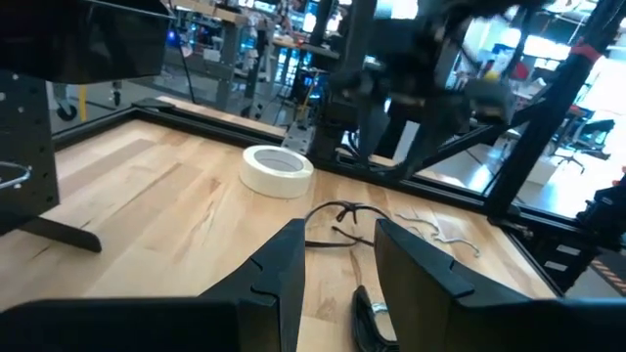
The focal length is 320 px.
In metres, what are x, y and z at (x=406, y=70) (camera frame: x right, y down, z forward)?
(0.086, -0.103, 0.298)

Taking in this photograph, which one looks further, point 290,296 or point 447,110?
point 447,110

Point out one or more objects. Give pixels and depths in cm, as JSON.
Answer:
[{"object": "white tape roll", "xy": [277, 168], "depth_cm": 51.4}]

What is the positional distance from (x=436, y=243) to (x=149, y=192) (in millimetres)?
415

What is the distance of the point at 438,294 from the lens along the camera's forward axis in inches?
2.51

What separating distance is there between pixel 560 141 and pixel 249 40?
4.480m

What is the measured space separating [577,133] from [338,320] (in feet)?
17.449

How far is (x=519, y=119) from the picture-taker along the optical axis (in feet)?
1.836

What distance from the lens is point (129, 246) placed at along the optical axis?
0.315 meters

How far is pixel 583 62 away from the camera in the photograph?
501 millimetres

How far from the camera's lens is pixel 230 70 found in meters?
1.987

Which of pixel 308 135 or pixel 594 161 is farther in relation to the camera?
pixel 594 161

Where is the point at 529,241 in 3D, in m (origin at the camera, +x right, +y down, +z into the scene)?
(0.441, 0.127, 0.646)

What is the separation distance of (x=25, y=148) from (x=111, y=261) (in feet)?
0.389

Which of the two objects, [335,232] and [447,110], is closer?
[447,110]

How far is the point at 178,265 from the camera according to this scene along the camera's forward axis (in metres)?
0.310

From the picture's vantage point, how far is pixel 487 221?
61.5 centimetres

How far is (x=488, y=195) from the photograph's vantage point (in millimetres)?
638
